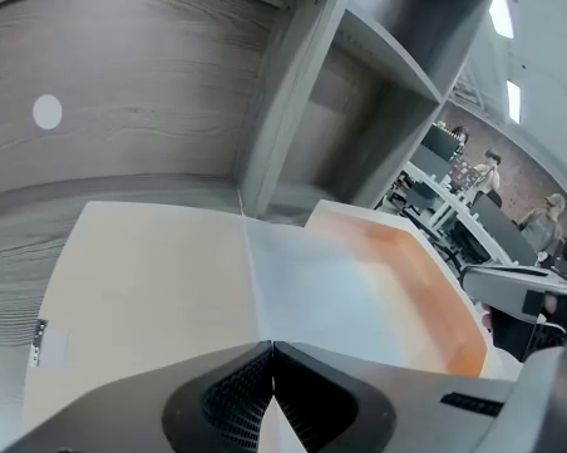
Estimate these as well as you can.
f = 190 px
[request] From the camera, how far is the sheet seen at (343, 287), in millimetres? Number only.
[reply] 238
[request] Where along the depth axis is the spot at (423, 198), counting from the camera, in millimetres? Number only.
[reply] 2205
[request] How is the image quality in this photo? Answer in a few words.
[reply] Slightly soft, with wide-angle distortion
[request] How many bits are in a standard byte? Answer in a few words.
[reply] Eight bits
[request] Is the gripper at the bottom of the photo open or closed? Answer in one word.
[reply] Closed
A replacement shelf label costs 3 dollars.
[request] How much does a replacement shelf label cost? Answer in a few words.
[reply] 3 dollars
[request] Compute the depth of the spot at (427, 151) in camera coordinates. In millimetres, please. Number only.
[reply] 1852
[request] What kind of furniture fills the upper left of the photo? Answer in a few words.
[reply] Grey wood-grain shelving
